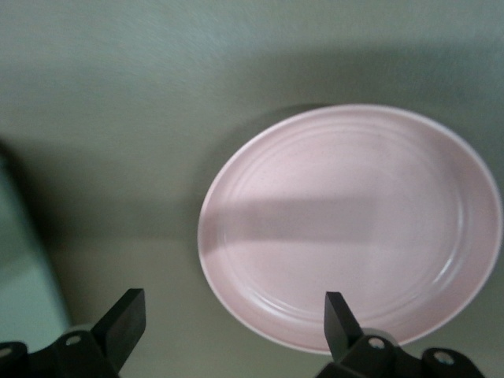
Along the gripper's axis, how far is the pink plate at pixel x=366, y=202 ahead of the jaws? Give it in mm. Use a full sentence.
Projected onto the approach axis, the distance from the fingertips to the pink plate comes to 57 mm.
Determine, in the wrist camera frame, whether the TCP must shift up or down to point straight at the pink plate. Use a full sentence.
In the camera picture, the vertical way to aim at the pink plate is up.
How far laterally do the gripper fingers have to travel to be aligned with the pink plate? Give it in mm. Use a full sentence.
In the left-right direction, the pink plate is displaced from the claw by 90 mm to the right.
